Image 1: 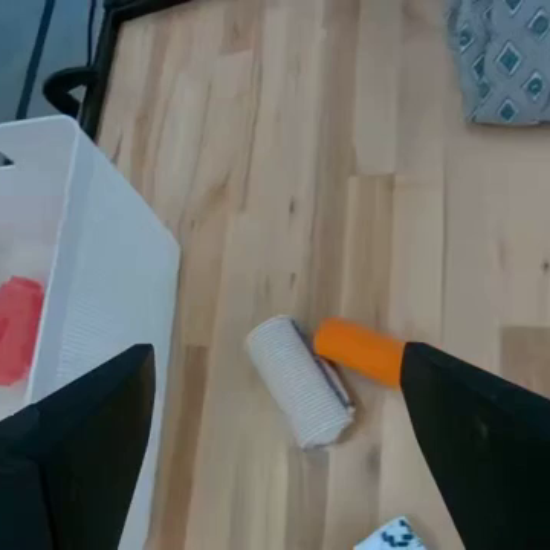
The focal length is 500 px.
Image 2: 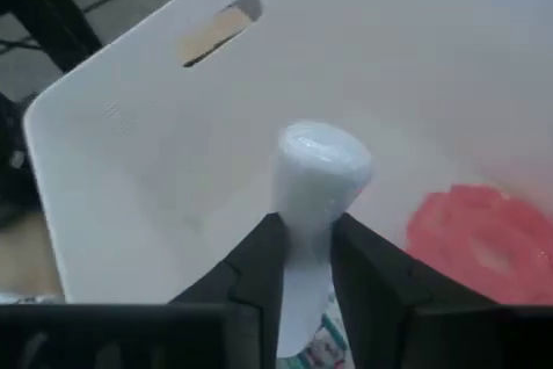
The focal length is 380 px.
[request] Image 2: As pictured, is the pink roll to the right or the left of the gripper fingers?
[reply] right
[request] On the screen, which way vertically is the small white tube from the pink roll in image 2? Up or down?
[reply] up
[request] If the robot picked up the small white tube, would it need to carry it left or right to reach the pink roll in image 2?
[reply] right
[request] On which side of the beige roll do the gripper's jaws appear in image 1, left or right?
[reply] left
